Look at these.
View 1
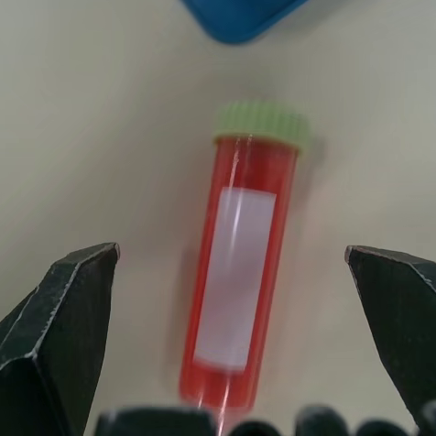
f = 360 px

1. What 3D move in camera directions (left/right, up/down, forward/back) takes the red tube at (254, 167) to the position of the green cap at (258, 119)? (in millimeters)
1 millimeter right; 16 millimeters up; 3 millimeters back
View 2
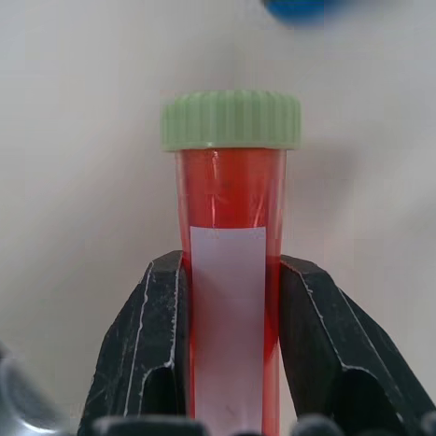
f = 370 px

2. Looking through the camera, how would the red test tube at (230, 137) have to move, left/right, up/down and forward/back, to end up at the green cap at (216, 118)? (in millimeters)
3 millimeters left; 4 millimeters up; 0 millimeters back
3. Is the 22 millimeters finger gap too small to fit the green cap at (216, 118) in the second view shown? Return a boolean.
false
